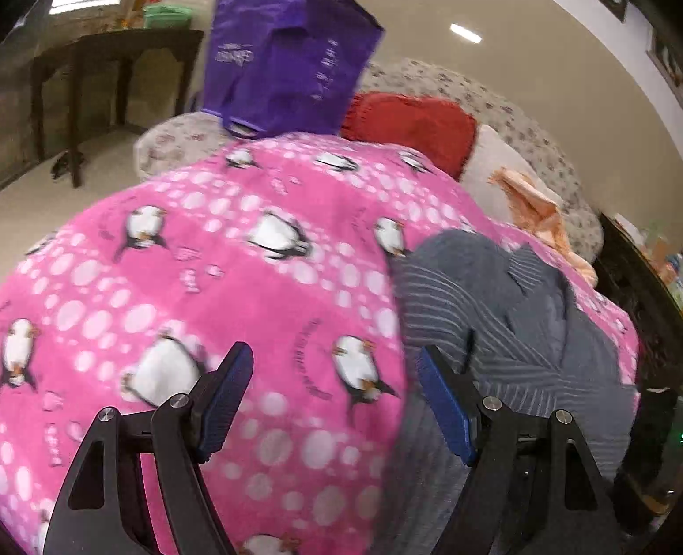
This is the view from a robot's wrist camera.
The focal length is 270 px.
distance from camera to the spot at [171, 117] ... 1.249 meters
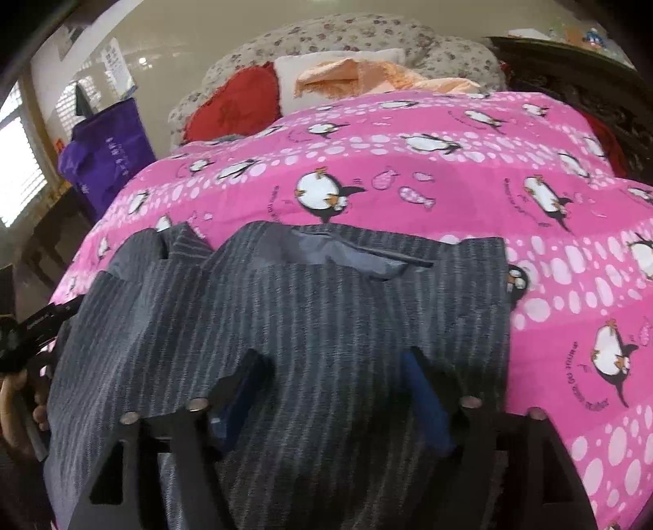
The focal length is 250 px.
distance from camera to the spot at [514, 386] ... 0.094 meters
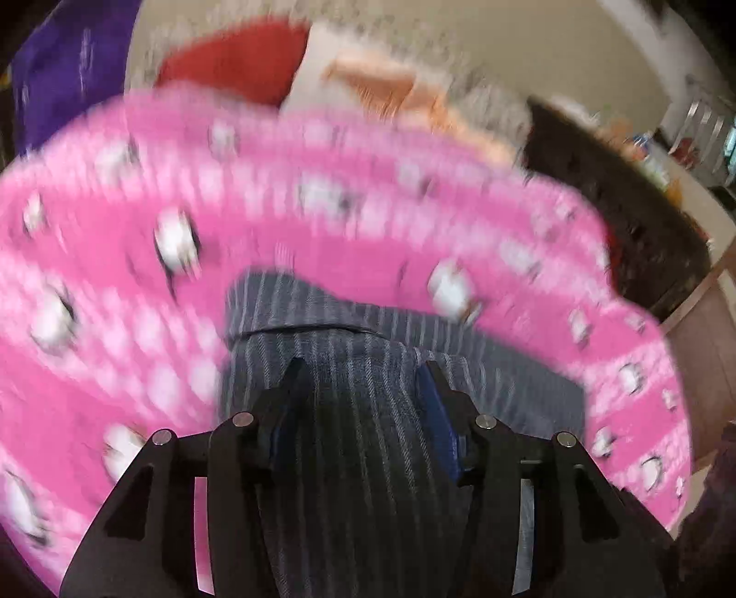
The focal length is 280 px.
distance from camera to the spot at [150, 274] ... 0.148 meters
